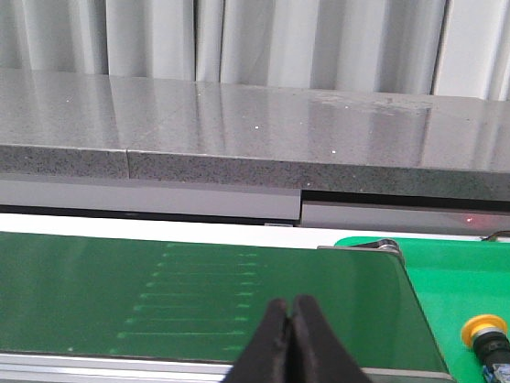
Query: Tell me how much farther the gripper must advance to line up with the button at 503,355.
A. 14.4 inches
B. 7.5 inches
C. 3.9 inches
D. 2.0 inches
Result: B. 7.5 inches
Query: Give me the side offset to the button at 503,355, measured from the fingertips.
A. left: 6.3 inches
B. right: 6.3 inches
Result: B. right: 6.3 inches
